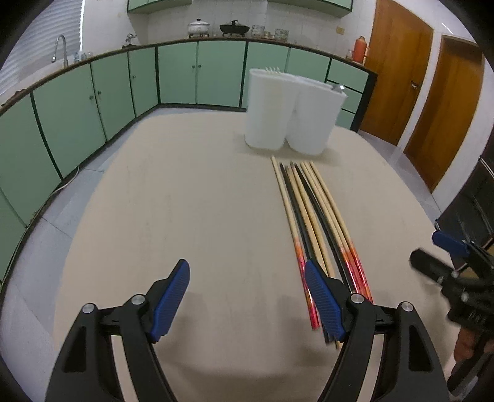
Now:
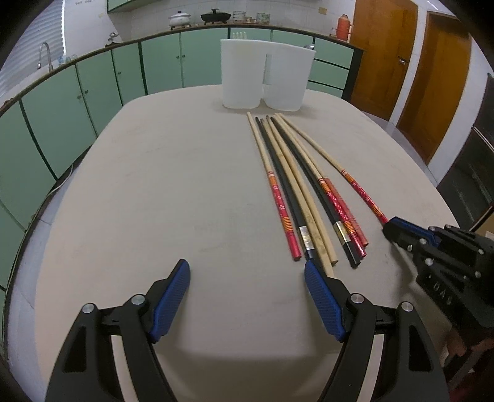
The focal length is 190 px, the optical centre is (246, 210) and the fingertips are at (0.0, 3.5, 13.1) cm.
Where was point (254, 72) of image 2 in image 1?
[282, 113]
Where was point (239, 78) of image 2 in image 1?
[266, 118]
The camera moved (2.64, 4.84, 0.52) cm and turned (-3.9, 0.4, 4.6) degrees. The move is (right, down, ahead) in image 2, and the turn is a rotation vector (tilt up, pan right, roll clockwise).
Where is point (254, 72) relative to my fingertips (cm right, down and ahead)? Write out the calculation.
Same point in image 1: (282, 113)
Lens distortion: too large to triangulate
Depth ≈ 23.5 cm
Right of the camera ≈ 1.2 cm
Down from the camera ≈ -21.0 cm
Offset = (right, down, depth) - fingertips = (1.2, -21.0, 23.5) - (0.0, 3.5, 13.1) = (1.2, -24.5, 10.4) cm
Between the fingers? no
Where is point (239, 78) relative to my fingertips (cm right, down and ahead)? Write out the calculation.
Same point in image 1: (266, 118)
Lens distortion: too large to triangulate
Depth ≈ 24.1 cm
Right of the camera ≈ -1.1 cm
Down from the camera ≈ -20.2 cm
Offset = (right, down, depth) - fingertips = (-1.1, -20.2, 24.1) - (0.0, 3.5, 13.1) = (-1.1, -23.7, 11.0) cm
Between the fingers? no
